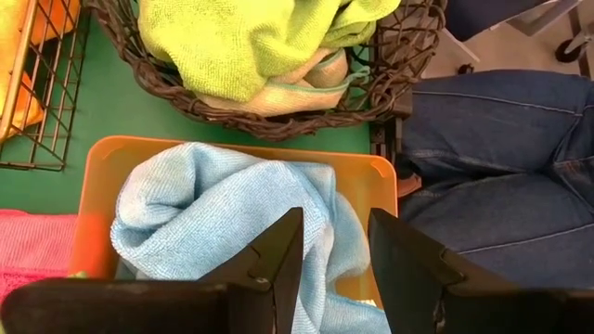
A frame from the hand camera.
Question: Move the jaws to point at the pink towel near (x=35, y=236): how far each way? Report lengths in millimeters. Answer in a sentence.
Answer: Slide 221 mm left and 75 mm down.

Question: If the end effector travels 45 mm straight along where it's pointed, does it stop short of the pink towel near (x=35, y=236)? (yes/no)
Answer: yes

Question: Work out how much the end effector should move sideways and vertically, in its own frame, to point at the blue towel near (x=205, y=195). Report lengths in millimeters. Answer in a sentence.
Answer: Shift 75 mm left and 31 mm down.

